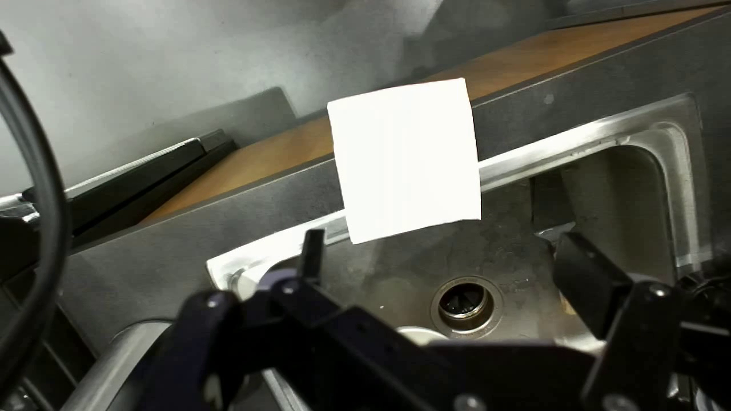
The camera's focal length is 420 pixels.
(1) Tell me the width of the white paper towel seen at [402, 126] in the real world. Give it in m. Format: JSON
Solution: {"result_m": 0.14}
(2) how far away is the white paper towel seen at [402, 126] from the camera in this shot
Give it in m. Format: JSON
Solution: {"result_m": 0.43}
